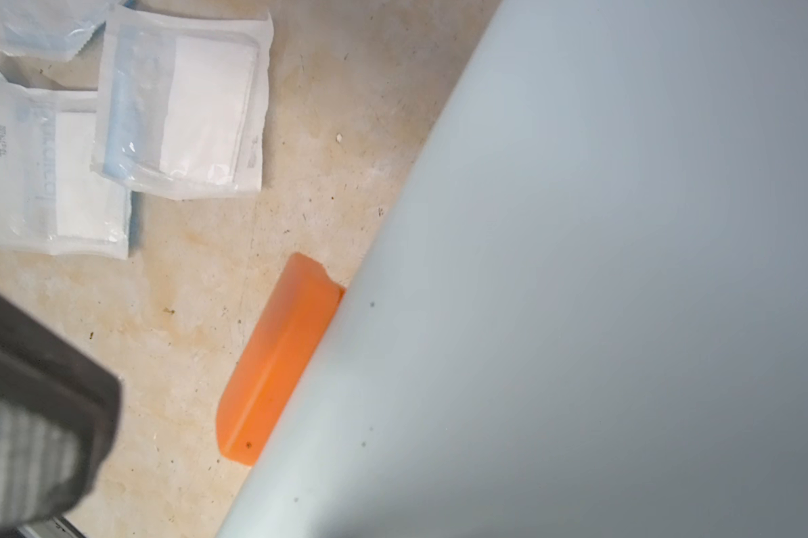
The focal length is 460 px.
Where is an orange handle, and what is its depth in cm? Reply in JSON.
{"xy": [293, 324], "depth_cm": 10.2}
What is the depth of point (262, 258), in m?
0.272
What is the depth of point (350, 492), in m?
0.094
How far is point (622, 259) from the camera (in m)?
0.080
